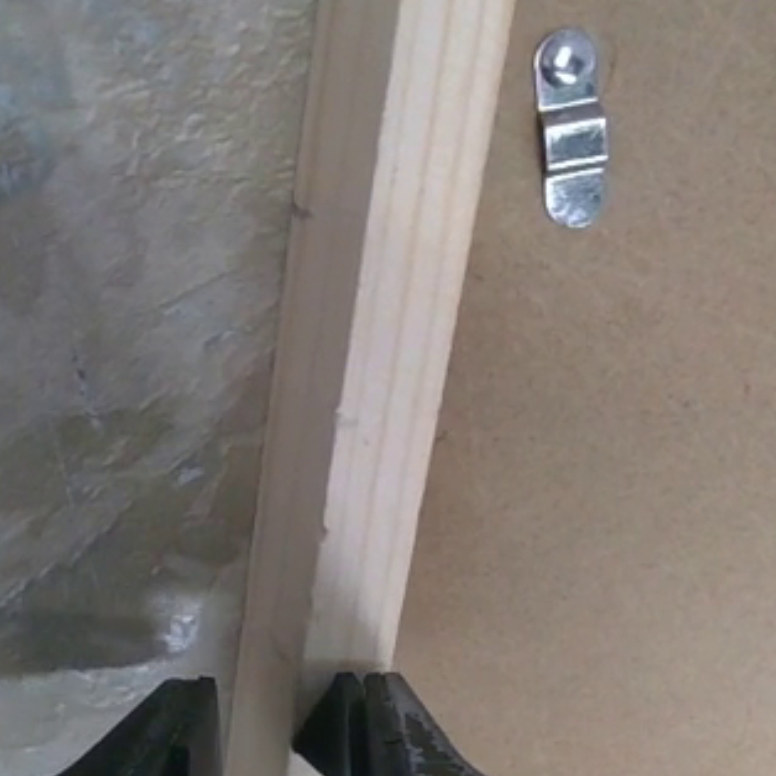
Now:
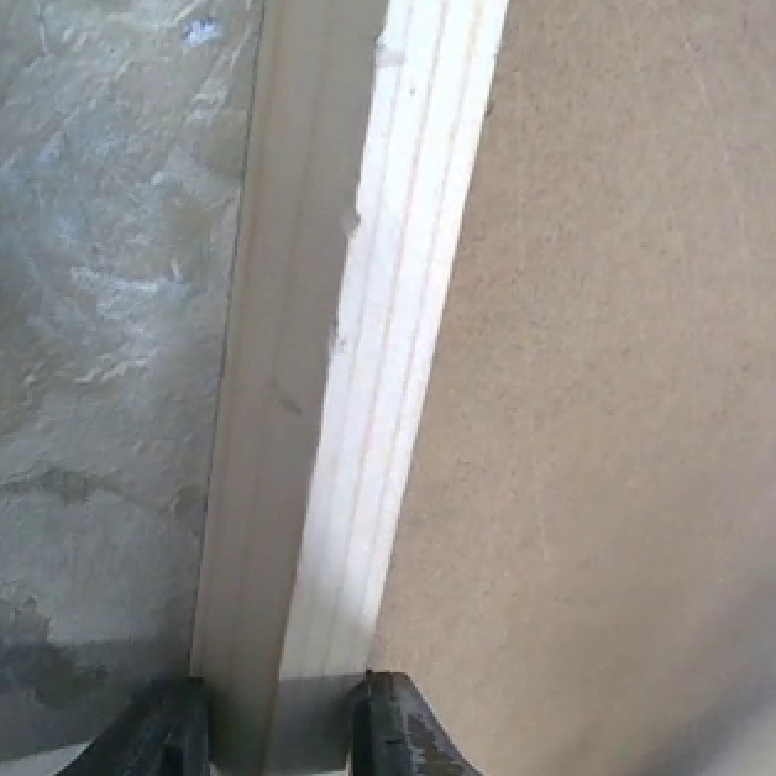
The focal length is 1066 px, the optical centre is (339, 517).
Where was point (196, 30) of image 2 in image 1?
[184, 474]
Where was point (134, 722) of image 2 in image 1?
on the gripper
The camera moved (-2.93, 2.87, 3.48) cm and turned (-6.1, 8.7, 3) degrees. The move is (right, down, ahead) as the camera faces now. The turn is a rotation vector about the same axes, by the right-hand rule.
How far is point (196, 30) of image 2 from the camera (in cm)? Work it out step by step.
Same point in image 1: (184, 474)
Lens distortion: small
Without the rotation = (184, 474) rotated by (6.1, -8.7, -3) degrees = (6, 369)
Disparity in y = 369 − 30 = 339 px
Pixels from centre = 369 − 517 = -148 px
Depth = (focal length × move down − pixels from centre × move ahead) / disparity = (1066 × 2.87 − (-148) × 3.48) / 339 = (3059.42 − (-515.04)) / 339 = 3574.46 / 339 = 10.5 cm
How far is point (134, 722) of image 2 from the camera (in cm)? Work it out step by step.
Same point in image 1: it moves with the camera, so can't triangulate
Estimated depth ≈ 12.0 cm
